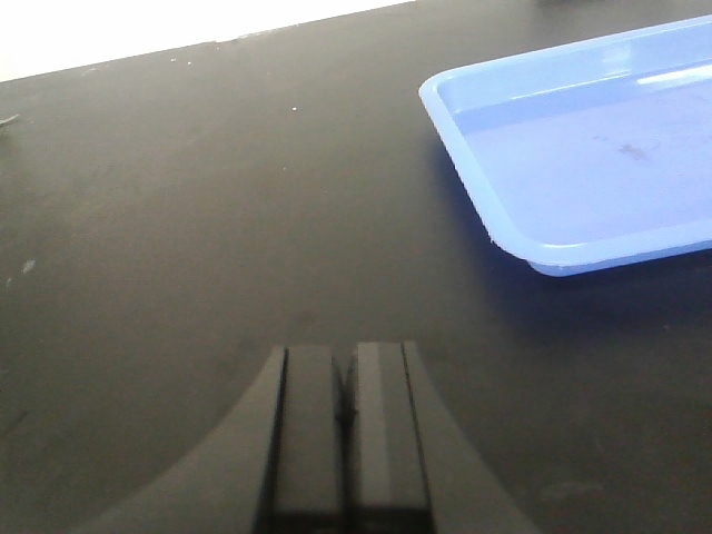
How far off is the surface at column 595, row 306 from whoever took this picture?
Approx. 27.0 centimeters.
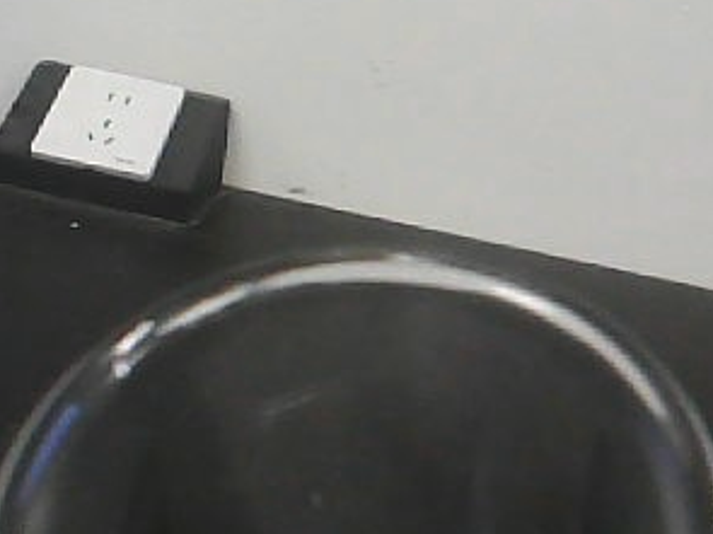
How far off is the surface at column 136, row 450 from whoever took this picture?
Approx. 10.8 centimeters.
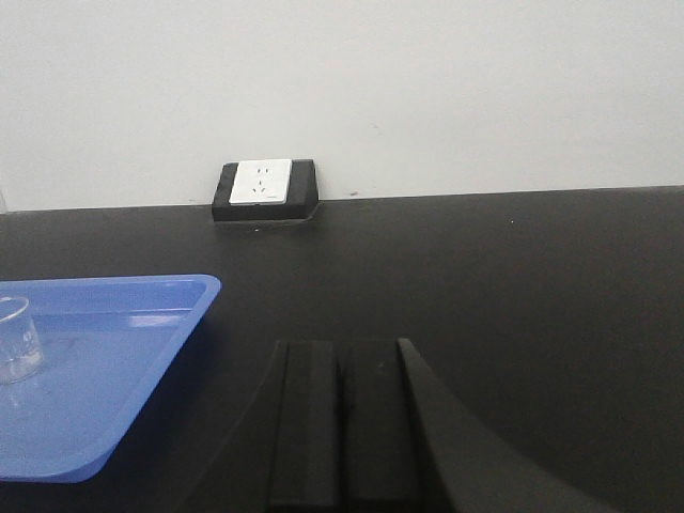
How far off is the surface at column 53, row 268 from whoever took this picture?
Approx. 68.3 centimeters.
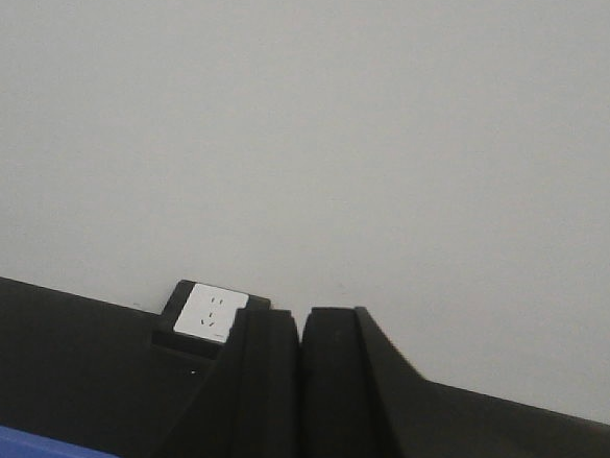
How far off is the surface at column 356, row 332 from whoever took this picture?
Approx. 10.9 centimeters.
